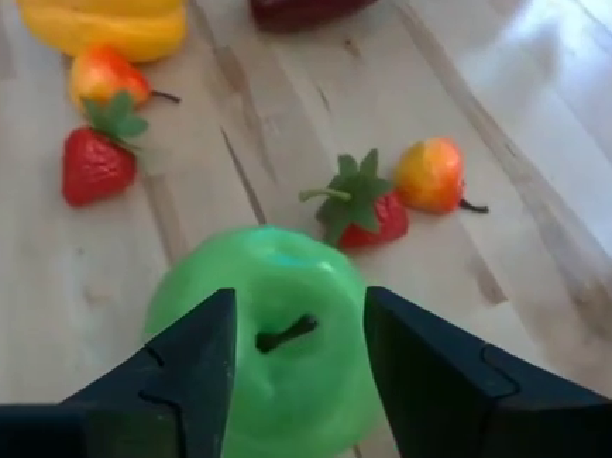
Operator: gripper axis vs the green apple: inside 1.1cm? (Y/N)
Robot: N
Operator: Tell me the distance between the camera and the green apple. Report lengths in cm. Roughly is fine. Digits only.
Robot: 12
